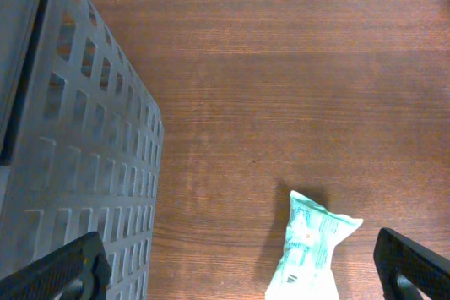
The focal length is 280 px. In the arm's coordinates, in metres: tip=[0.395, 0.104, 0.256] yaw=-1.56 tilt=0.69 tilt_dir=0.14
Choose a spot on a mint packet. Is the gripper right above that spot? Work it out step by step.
Mint packet: at (318, 229)
Going straight down, the gripper lands at: (262, 222)
Gap right in the picture ≈ 0.065 m
Gap up in the picture ≈ -0.006 m
Picture right, in the arm's axes = (cos(yaw), sin(yaw)) = (cos(-1.56), sin(-1.56)) = (0.011, -1.000)
Picture up, in the arm's axes = (-sin(yaw), cos(yaw)) = (1.000, 0.011)
Move = gap right · picture right + gap up · picture up = 0.065 · (0.011, -1.000) + (-0.006) · (1.000, 0.011) = (-0.005, -0.065) m
Goal = tip + move = (0.395, 0.104) + (-0.005, -0.065) = (0.390, 0.039) m
Length of the move = √((-0.005)² + (-0.065)²) = 0.065 m
Lined up (within 0.02 m)? 0.065 ≥ 0.02, so no
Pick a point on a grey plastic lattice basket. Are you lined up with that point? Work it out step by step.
Grey plastic lattice basket: at (82, 187)
Going straight down, the gripper lands at: (262, 222)
Gap right in the picture ≈ -0.109 m
Gap up in the picture ≈ 0.026 m
Picture right, in the arm's axes = (cos(yaw), sin(yaw)) = (cos(-1.56), sin(-1.56)) = (0.011, -1.000)
Picture up, in the arm's axes = (-sin(yaw), cos(yaw)) = (1.000, 0.011)
Move = gap right · picture right + gap up · picture up = -0.109 · (0.011, -1.000) + 0.026 · (1.000, 0.011) = (0.025, 0.109) m
Goal = tip + move = (0.395, 0.104) + (0.025, 0.109) = (0.420, 0.213) m
Length of the move = √(0.025² + 0.109²) = 0.112 m
Lined up (within 0.02 m)? 0.112 ≥ 0.02, so no
